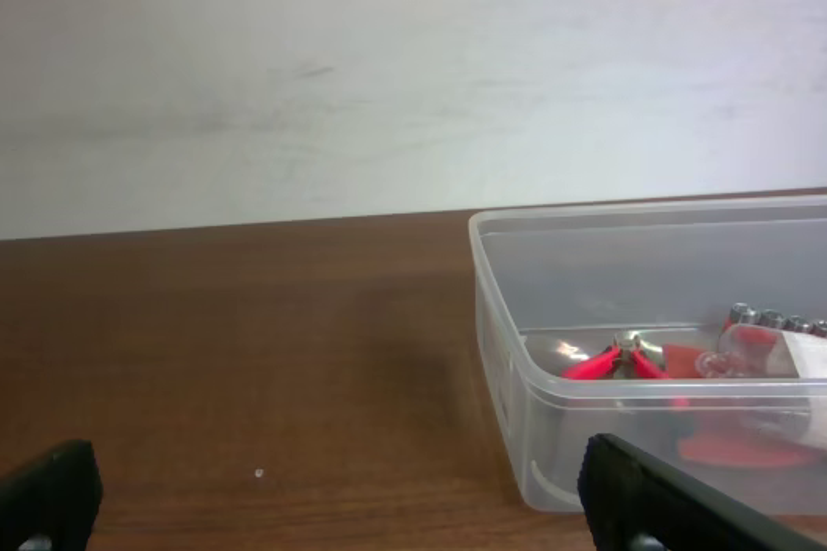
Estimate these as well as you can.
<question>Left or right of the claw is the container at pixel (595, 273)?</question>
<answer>right</answer>
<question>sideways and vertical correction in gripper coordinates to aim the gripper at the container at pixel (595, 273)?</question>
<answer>7.3 inches right / 3.4 inches down</answer>
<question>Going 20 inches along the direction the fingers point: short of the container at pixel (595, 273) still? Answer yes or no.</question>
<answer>no</answer>
